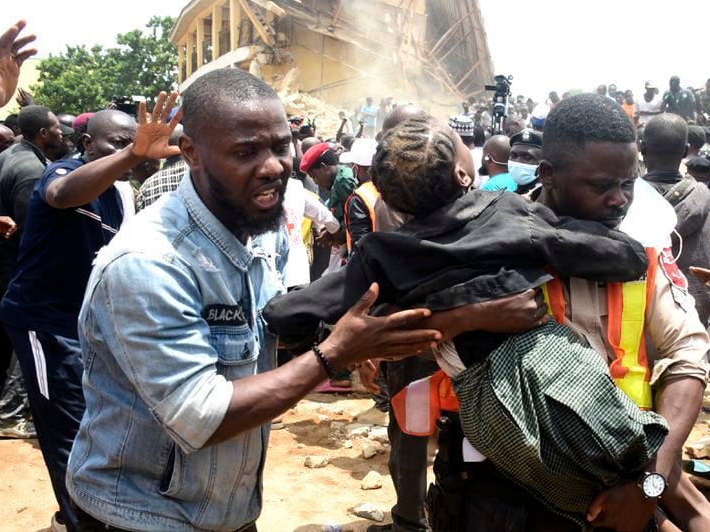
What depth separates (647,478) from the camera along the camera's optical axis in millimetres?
1769

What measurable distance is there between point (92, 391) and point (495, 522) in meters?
1.12

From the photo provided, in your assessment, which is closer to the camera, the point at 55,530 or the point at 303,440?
the point at 55,530

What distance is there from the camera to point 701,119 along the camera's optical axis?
15133 millimetres

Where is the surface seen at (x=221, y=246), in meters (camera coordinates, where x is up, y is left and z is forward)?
(0.05, 0.35, 1.95)

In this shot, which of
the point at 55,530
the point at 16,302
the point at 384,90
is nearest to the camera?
the point at 16,302

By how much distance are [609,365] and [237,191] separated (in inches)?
42.2

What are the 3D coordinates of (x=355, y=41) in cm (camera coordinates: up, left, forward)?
(823, 0, 2679)

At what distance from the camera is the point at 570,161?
1892 mm

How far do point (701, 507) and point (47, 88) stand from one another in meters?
35.7

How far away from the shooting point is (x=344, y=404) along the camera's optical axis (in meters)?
6.91

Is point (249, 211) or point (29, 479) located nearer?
point (249, 211)

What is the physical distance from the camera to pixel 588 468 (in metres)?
1.69

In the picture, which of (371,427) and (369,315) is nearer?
(369,315)

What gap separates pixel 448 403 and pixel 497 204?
0.59 metres

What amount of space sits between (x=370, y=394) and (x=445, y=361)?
5312 millimetres

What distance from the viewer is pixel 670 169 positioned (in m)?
5.10

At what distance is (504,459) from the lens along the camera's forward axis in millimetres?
1770

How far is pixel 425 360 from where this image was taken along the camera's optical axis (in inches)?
145

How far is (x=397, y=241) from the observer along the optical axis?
1823 mm

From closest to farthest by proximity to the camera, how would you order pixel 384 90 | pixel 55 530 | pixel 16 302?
1. pixel 16 302
2. pixel 55 530
3. pixel 384 90

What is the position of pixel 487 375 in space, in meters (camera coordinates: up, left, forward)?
(-0.27, -0.32, 1.77)

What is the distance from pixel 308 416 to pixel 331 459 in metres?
1.02
